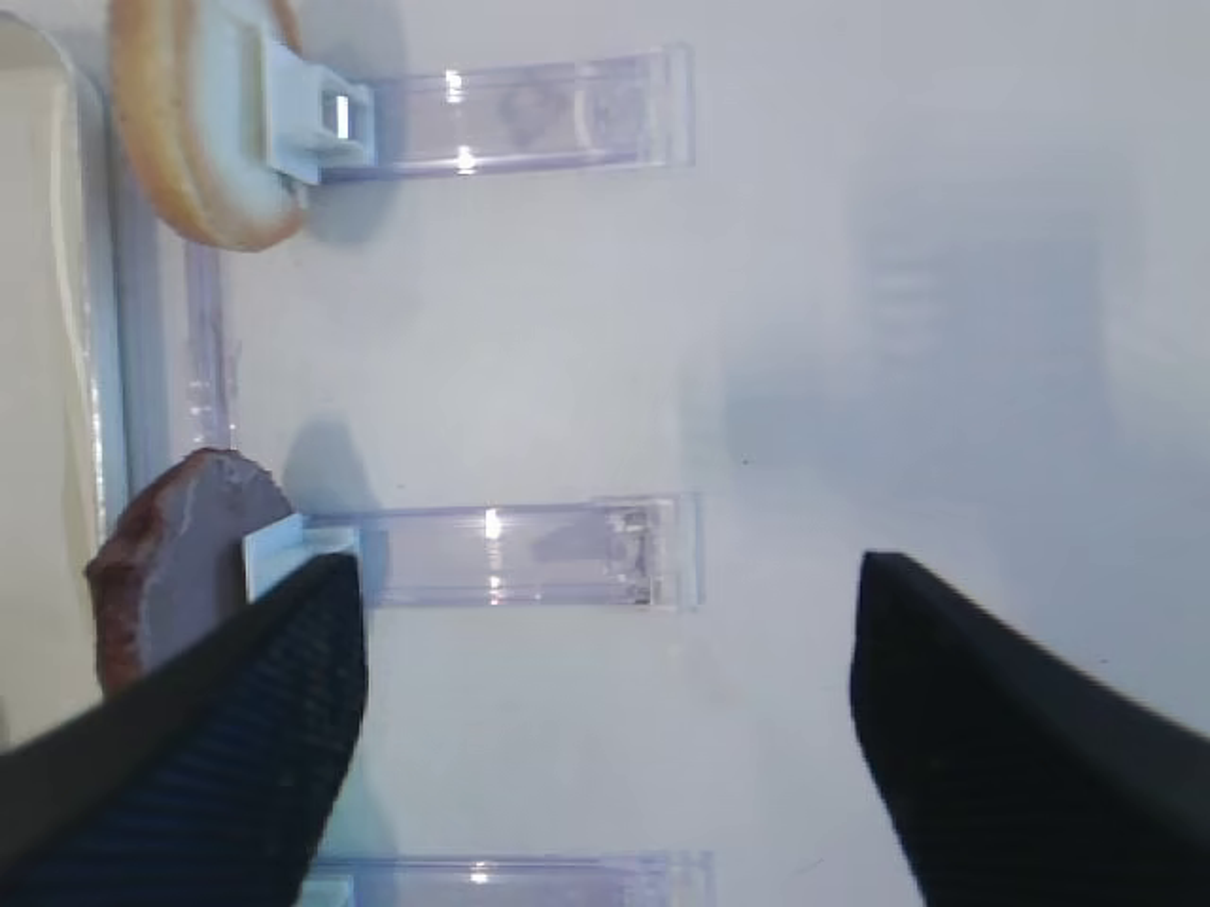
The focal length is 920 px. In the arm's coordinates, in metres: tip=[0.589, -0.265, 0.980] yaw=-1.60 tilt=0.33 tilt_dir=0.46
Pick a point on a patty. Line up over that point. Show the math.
Patty: pixel (180, 558)
Where the gripper would land: (693, 449)
Error right in the image ≈ -0.134 m
Error up in the image ≈ -0.024 m
Image right, in the arm's axes = (cos(yaw), sin(yaw)) = (cos(-1.60), sin(-1.60)) = (-0.029, -1.000)
Image up, in the arm's axes = (-sin(yaw), cos(yaw)) = (1.000, -0.029)
Move = error right * image right + error up * image up = -0.134 * (-0.029, -1.000) + (-0.024) * (1.000, -0.029) = (-0.020, 0.135) m
Target = tip + move = (0.589, -0.265) + (-0.020, 0.135) = (0.569, -0.130) m
Distance to move = sqrt((-0.020)^2 + 0.135^2) = 0.136 m
Already lined up (within 0.02 m)? 0.136 >= 0.02, so no
